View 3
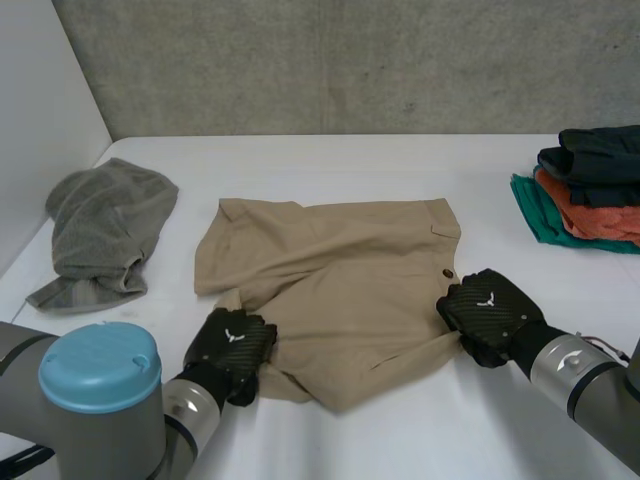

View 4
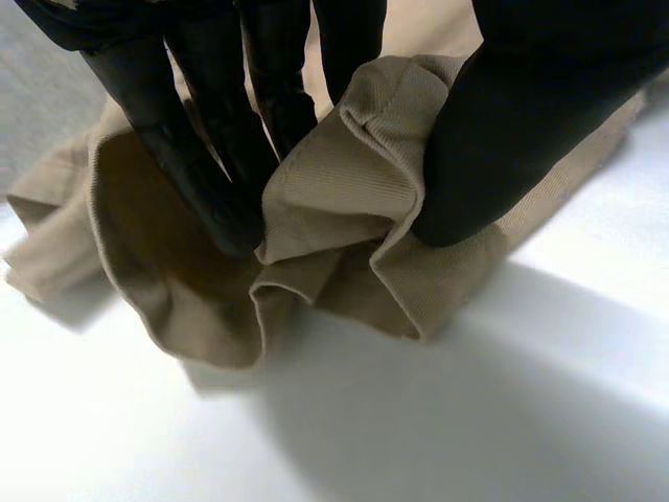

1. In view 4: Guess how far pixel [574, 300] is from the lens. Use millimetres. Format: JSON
{"value_mm": 187}
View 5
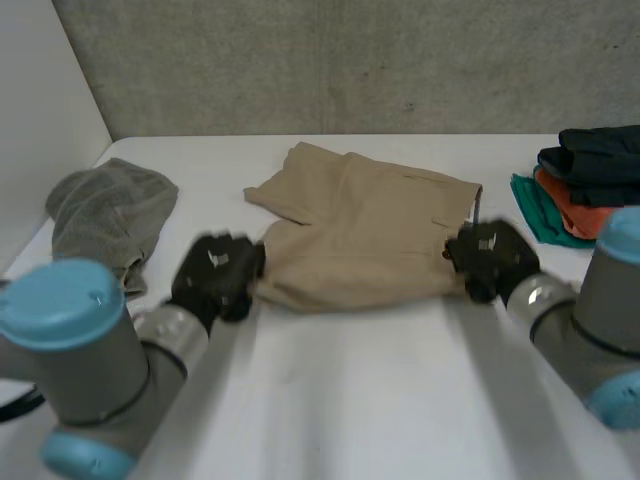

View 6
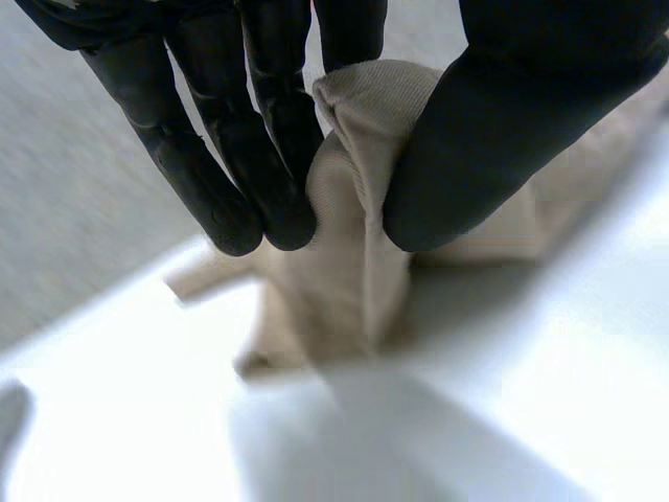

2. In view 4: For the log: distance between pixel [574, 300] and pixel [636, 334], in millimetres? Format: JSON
{"value_mm": 26}
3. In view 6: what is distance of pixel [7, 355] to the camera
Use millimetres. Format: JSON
{"value_mm": 525}
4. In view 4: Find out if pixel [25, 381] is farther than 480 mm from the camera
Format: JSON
{"value": false}
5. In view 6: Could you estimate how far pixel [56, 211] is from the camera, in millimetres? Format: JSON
{"value_mm": 575}
